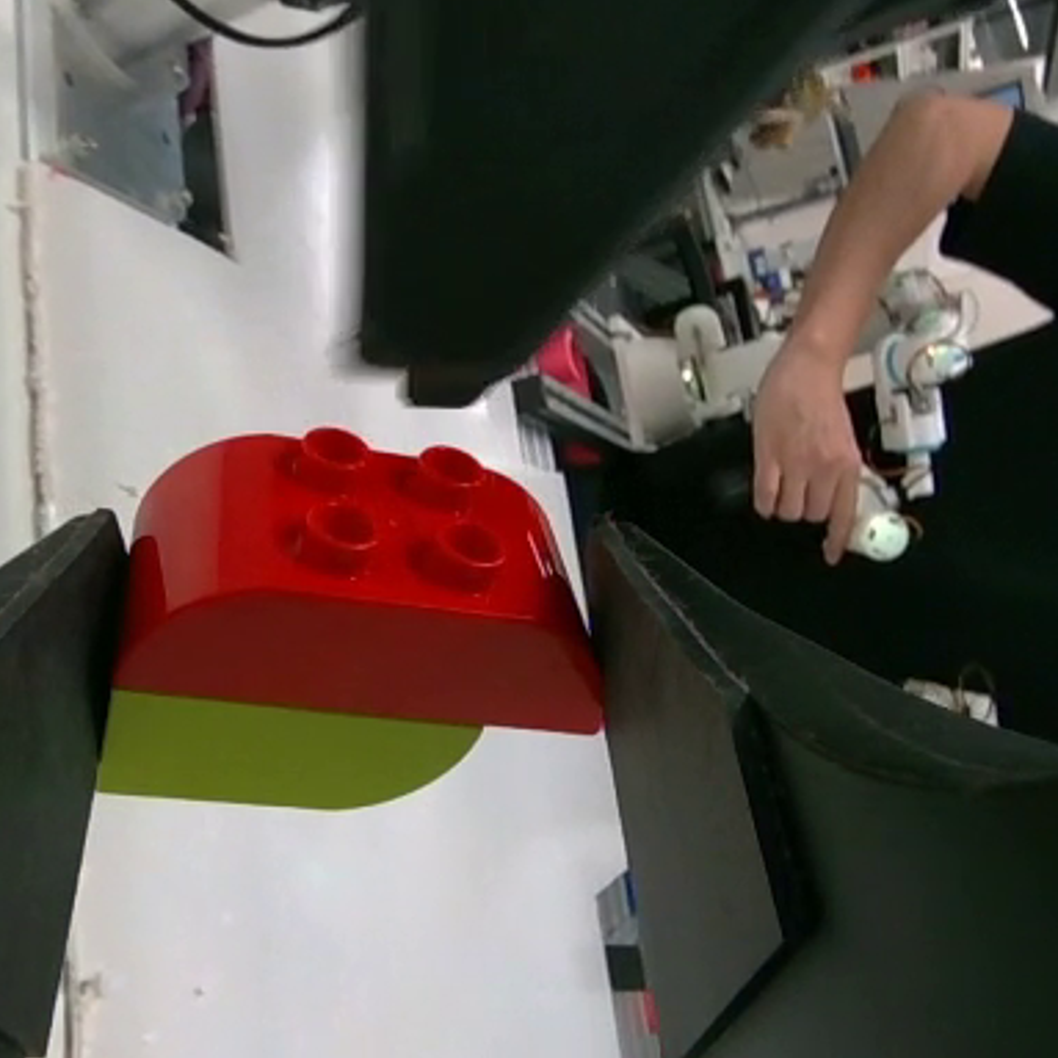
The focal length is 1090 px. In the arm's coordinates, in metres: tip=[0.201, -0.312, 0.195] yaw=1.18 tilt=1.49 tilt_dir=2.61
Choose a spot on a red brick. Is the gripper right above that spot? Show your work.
Red brick: at (354, 589)
Spot straight below the gripper: (356, 544)
Offset right in the picture ≈ -0.015 m
Offset up in the picture ≈ -0.014 m
Picture right, in the arm's axes = (cos(yaw), sin(yaw)) = (cos(1.18), sin(1.18)) = (0.381, 0.925)
Picture up, in the arm's axes = (-sin(yaw), cos(yaw)) = (-0.925, 0.381)
Move = offset right × picture right + offset up × picture up = -0.015 × (0.381, 0.925) + (-0.014) × (-0.925, 0.381) = (0.007, -0.019) m
Target = tip + move = (0.201, -0.312) + (0.007, -0.019) = (0.208, -0.331) m
Length of the move = √(0.007² + (-0.019)²) = 0.02025 m
Lined up (within 0.02 m)? 0.02025 ≥ 0.02, so no
